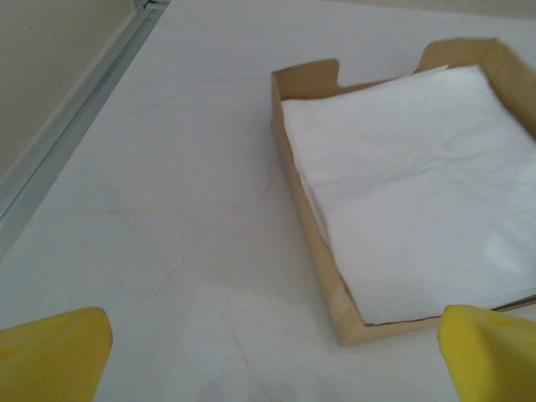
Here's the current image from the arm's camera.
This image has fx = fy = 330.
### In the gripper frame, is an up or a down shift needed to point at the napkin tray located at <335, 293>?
In gripper coordinates, pointing straight at the napkin tray located at <335, 293> requires the gripper to move down.

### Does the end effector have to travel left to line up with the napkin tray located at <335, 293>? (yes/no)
No

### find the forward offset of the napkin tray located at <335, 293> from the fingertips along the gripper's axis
The napkin tray located at <335, 293> is 3.0 inches ahead.

